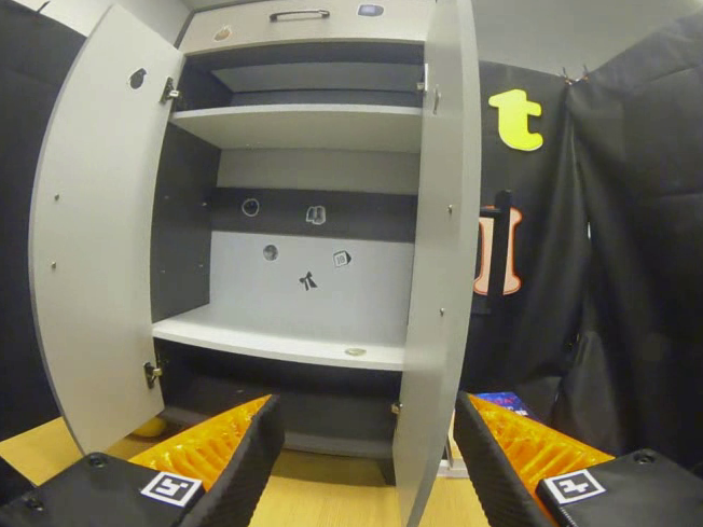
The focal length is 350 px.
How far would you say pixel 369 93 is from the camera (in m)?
0.68

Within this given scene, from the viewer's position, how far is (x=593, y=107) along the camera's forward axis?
0.81 meters

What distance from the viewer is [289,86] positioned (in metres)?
0.66

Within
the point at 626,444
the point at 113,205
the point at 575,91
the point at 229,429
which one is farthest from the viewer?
the point at 575,91

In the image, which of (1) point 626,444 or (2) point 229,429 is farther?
(1) point 626,444

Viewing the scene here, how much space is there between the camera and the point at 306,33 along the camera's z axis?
0.47 meters

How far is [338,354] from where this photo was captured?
1.812 feet

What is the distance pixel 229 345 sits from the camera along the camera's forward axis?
21.40 inches

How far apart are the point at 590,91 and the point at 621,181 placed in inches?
15.70

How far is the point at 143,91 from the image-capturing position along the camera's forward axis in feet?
1.36

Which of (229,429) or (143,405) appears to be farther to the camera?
(143,405)

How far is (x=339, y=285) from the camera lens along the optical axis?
29.29 inches

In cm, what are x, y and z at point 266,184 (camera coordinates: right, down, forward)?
(-19.0, -19.7, 73.6)

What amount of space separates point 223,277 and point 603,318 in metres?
1.04

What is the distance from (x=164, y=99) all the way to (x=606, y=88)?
117.8 cm

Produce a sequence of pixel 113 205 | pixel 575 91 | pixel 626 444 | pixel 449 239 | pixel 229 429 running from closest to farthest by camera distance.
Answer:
pixel 229 429, pixel 449 239, pixel 113 205, pixel 626 444, pixel 575 91

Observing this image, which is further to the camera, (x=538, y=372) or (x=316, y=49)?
(x=538, y=372)

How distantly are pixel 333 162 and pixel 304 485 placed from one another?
0.75 meters

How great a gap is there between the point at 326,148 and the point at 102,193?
1.509 feet

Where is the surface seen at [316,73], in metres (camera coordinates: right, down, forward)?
(-0.075, -0.428, 0.593)

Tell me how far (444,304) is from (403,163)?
514mm

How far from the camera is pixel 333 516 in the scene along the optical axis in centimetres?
43.2

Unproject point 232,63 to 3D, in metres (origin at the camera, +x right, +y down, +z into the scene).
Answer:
(-0.234, -0.431, 0.530)
